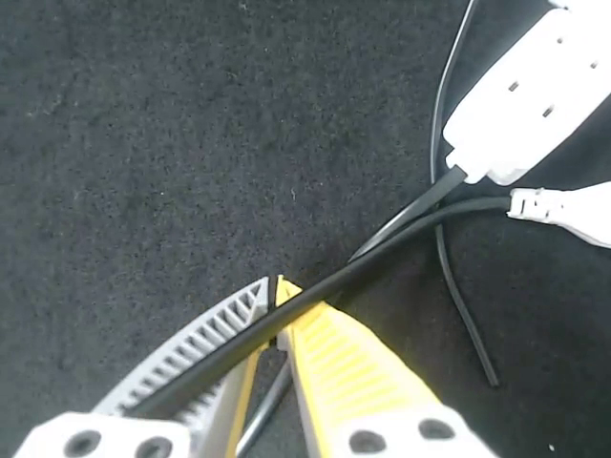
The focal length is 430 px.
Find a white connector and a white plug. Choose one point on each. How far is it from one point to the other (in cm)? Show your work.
White connector: at (579, 210), depth ≈ 13.0 cm
White plug: at (544, 88), depth ≈ 12.8 cm
Offset in the image plane ≈ 3.8 cm
Depth offset = 13.0 - 12.8 = 0.2 cm
Straight-line distance = sqrt(offset in the image plane^2 + depth offset^2) = sqrt(3.8^2 + 0.2^2) = 3.8 cm
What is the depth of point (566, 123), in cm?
12.7
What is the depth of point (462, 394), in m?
0.131
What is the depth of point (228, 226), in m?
0.147
